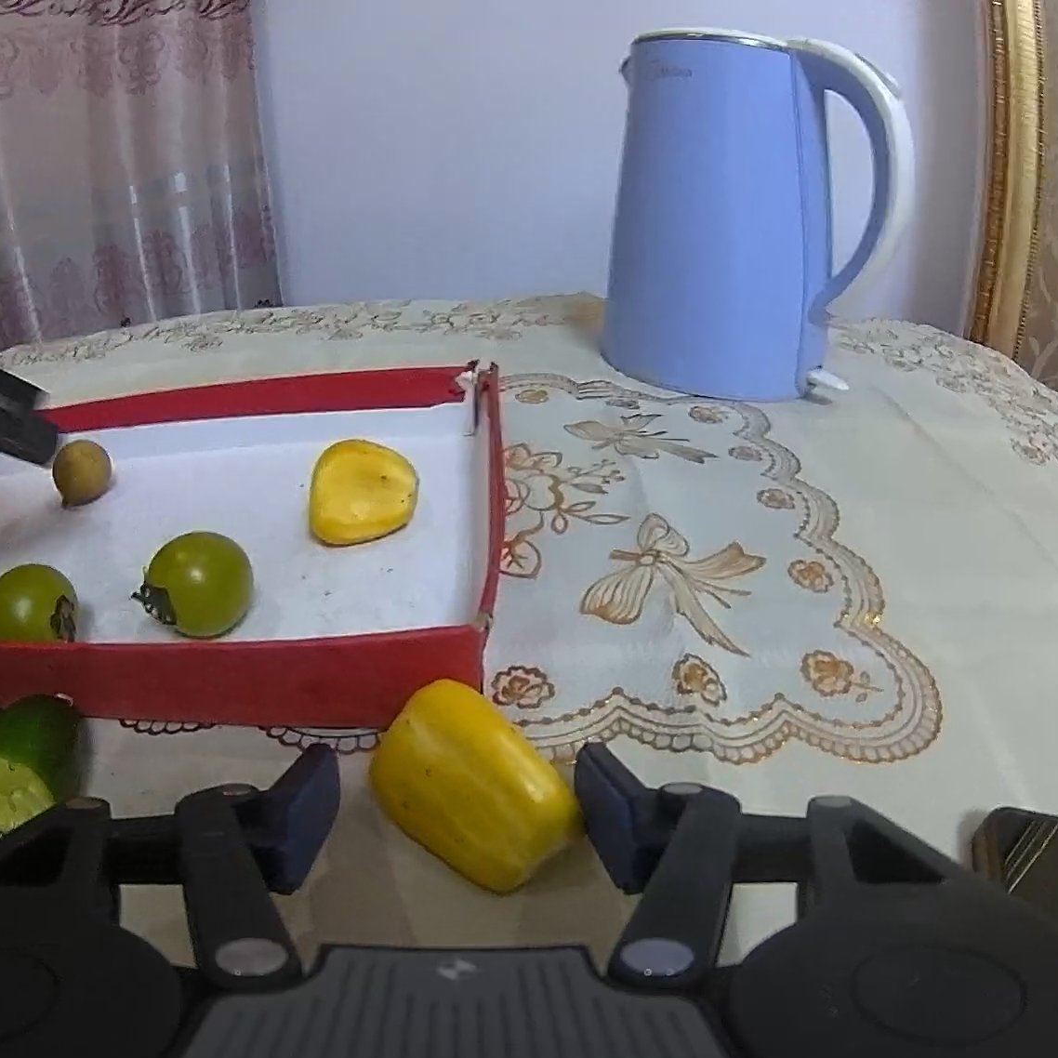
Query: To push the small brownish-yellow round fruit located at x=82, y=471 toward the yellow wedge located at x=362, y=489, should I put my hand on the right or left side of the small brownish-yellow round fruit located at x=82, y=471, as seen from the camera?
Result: left
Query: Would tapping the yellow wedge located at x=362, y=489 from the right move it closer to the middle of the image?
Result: no
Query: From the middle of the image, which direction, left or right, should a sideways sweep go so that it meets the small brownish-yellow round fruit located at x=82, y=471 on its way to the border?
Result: left
